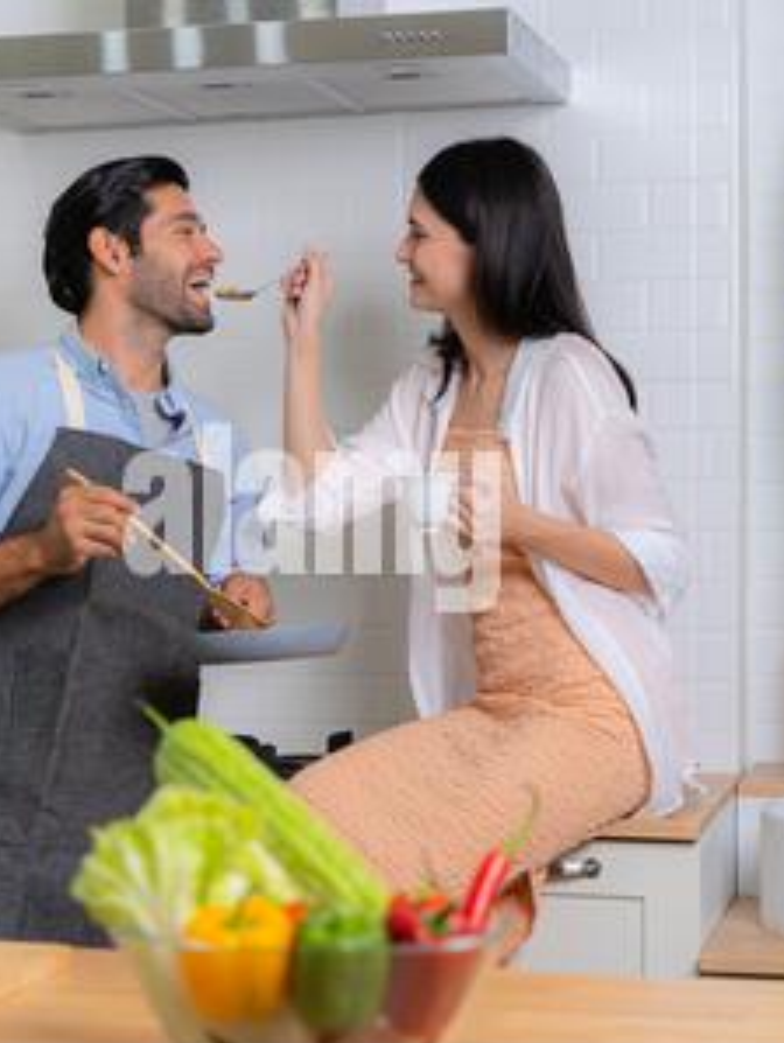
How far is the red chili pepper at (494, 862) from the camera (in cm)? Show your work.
Endpoints: (538, 794), (464, 928)
Actual span ≈ 11.2 cm
Apparent span = √((538 - 464)² + (928 - 794)²) = 153 px
Focal length ≈ 2320 px
Distance from the camera = focal length · actual span / apparent span = 2320 · 11.2 / 153 = 169.8 cm
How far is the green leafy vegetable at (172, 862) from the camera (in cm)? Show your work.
Endpoints: (72, 888), (299, 888)
Actual span ≈ 15.7 cm
Apparent span = 299 - 72 = 227 px
Distance from the camera = focal length · actual span / apparent span = 2320 · 15.7 / 227 = 160.5 cm
